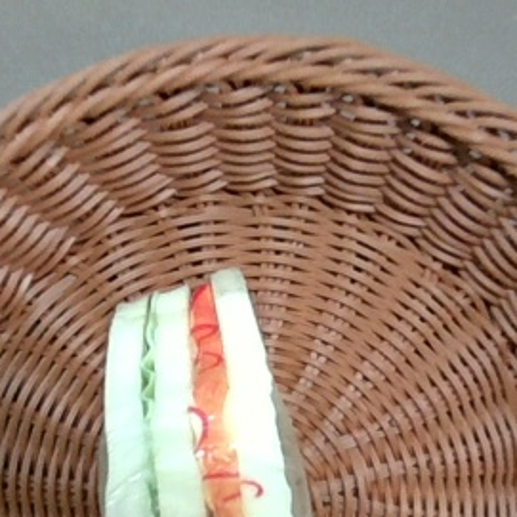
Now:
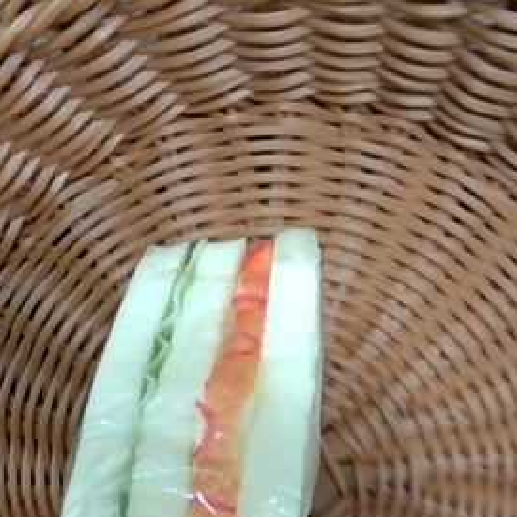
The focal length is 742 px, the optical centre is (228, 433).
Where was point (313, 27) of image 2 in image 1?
[218, 135]
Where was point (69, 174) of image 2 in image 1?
[33, 275]
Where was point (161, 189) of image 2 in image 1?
[112, 278]
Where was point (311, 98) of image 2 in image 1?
[225, 188]
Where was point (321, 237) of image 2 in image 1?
[250, 293]
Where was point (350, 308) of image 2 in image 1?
[283, 351]
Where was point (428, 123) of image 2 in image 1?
[321, 196]
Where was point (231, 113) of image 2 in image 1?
[162, 209]
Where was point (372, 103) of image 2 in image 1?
[275, 186]
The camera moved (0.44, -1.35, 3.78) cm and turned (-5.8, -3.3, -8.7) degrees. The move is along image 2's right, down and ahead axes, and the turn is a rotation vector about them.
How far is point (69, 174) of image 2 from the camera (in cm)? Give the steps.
Match in image 1: (33, 275)
Lens distortion: small
Corrected for the turn = (33, 275) rotated by (5.8, 3.3, 8.7) degrees = (105, 172)
Parallax in x = 105 - 69 = 36 px
Pixels from centre = 105 - 228 = -123 px
Depth = (focal length * move right - pixels from centre * move ahead) / parallax = (742 * 0.44 - (-123) * 3.78) / 36 = (326.48 - (-464.94)) / 36 = 791.42 / 36 = 22.0 cm
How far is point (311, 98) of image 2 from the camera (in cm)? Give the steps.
Match in image 1: (225, 188)
Lens distortion: small
Corrected for the turn = (225, 188) rotated by (5.8, 3.3, 8.7) degrees = (313, 107)
Parallax in y = 107 - 98 = 9 px, too small to triangulate
Depth: about 21.6 cm
